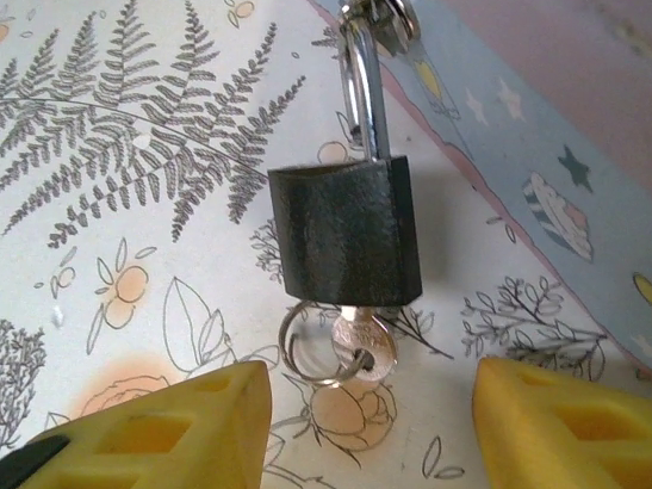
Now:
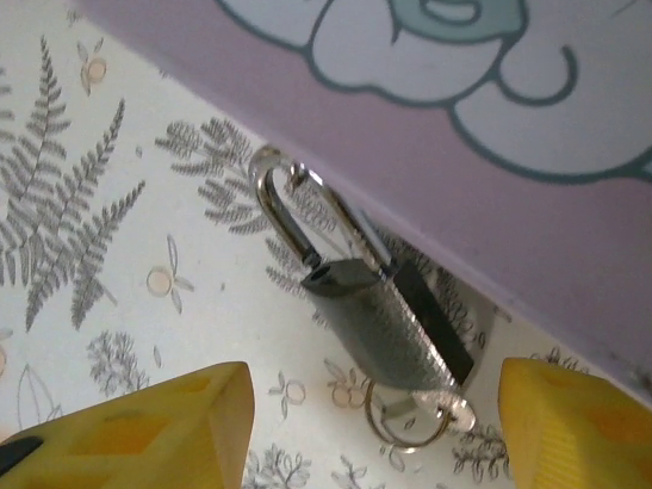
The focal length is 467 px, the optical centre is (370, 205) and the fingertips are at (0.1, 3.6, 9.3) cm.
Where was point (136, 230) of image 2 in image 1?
[301, 116]
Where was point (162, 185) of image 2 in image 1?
[324, 73]
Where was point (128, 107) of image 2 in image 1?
[280, 26]
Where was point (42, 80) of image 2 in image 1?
[187, 29]
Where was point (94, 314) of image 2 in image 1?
[258, 202]
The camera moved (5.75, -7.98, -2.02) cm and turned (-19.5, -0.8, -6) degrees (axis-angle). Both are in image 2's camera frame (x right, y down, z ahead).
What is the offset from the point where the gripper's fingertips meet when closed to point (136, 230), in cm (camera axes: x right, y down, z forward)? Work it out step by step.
Same point in image 1: (301, 116)
Lens distortion: small
Corrected for the turn = (301, 116) rotated by (19.5, 0.8, 6) degrees = (319, -75)
Parallax in y = -75 − 230 = -305 px
Pixels from centre = -75 − 205 = -280 px
Depth = (focal length × move down − pixels from centre × move ahead) ÷ parallax = (467 × (-7.98) − (-280) × (-2.02)) ÷ (-305) = (-3726.66 − 565.6) ÷ (-305) = -4292.26 ÷ (-305) = 14.1 cm
Right of the camera = (x − centre x) × depth ÷ focal length = (136 − 370) × 14.1 ÷ 467 = -7.1 cm
Down from the camera = (y − centre y) × depth ÷ focal length = (230 − 205) × 14.1 ÷ 467 = 0.8 cm
From the fingertips = (right, down, depth) − fingertips = (-7.1, 0.8, 14.1) − (0.1, 3.6, 9.3) = (-7.2, -2.8, 4.8) cm
Between the fingers? no
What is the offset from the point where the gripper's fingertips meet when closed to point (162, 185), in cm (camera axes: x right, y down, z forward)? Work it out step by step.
Same point in image 1: (324, 73)
Lens distortion: small
Corrected for the turn = (324, 73) rotated by (19.5, 0.8, 6) degrees = (349, -130)
Parallax in y = -130 − 185 = -315 px
Pixels from centre = -130 − 205 = -335 px
Depth = (focal length × move down − pixels from centre × move ahead) ÷ parallax = (467 × (-7.98) − (-335) × (-2.02)) ÷ (-315) = (-3726.66 − 676.7) ÷ (-315) = -4403.36 ÷ (-315) = 14.0 cm
Right of the camera = (x − centre x) × depth ÷ focal length = (162 − 370) × 14.0 ÷ 467 = -6.2 cm
Down from the camera = (y − centre y) × depth ÷ focal length = (185 − 205) × 14.0 ÷ 467 = -0.6 cm
From the fingertips = (right, down, depth) − fingertips = (-6.2, -0.6, 14.0) − (0.1, 3.6, 9.3) = (-6.3, -4.2, 4.7) cm
Between the fingers? no
